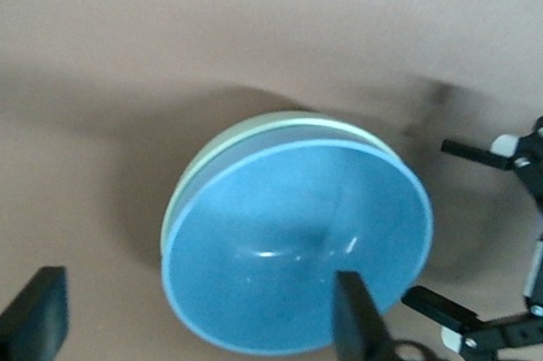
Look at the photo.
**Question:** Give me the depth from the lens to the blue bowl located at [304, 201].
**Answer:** 30.1 cm

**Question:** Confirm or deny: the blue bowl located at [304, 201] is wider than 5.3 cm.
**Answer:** Yes

